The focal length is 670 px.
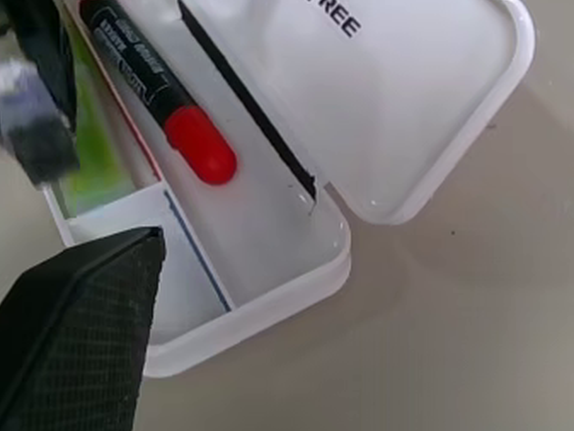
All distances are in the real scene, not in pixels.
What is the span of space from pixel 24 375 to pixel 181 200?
0.655 ft

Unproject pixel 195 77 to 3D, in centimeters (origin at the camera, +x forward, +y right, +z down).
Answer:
(29.9, -4.0, -6.1)

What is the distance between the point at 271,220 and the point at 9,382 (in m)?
0.192

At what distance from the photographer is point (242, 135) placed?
0.278 metres

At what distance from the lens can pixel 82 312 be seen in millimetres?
75

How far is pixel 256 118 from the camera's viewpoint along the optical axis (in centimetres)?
27.9

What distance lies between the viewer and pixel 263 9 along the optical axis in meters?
0.273

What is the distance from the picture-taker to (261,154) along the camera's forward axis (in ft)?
0.893

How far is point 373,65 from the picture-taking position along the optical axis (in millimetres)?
231

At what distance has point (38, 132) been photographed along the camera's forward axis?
202 mm

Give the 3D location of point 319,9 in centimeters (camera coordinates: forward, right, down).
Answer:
(25.0, 1.2, -7.8)

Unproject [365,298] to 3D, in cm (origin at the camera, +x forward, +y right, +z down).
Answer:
(23.2, 2.7, 2.9)

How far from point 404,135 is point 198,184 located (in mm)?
87

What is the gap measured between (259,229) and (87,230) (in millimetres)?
61

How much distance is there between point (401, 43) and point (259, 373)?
0.118 meters

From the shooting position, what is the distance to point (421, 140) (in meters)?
0.216

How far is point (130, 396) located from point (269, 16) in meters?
0.210

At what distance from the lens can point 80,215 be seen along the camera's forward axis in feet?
0.797
